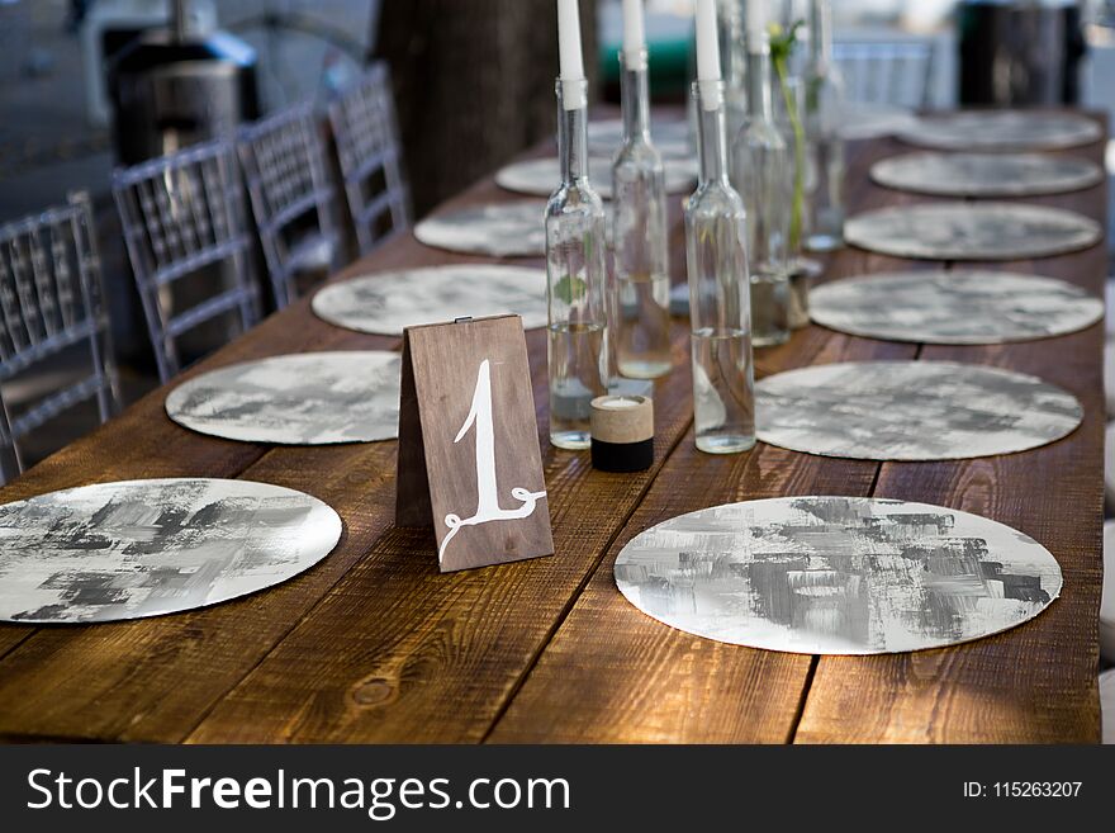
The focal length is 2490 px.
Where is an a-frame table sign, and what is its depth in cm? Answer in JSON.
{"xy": [471, 443], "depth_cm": 216.7}
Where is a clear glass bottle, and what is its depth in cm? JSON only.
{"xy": [719, 292], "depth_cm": 237.8}
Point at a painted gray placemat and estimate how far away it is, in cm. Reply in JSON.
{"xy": [835, 573], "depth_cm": 209.0}
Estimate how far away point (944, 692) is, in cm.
190.8
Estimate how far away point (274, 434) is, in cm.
251.2
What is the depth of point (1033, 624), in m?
2.006
